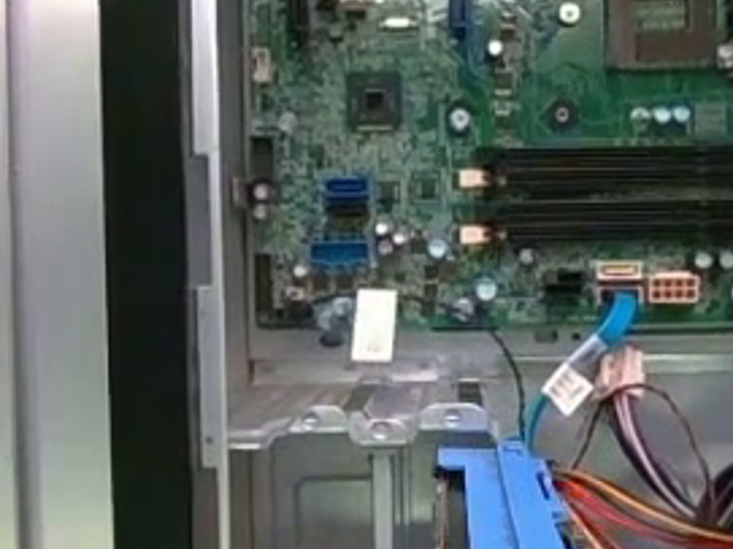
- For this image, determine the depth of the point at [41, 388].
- Around 17.4 inches.
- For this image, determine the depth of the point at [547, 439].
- Around 16.3 inches.
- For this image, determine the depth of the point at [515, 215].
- Around 15.8 inches.
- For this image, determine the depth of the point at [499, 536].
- Around 7.0 inches.
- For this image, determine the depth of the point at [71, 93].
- Around 17.3 inches.
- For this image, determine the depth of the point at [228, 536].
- Around 10.5 inches.
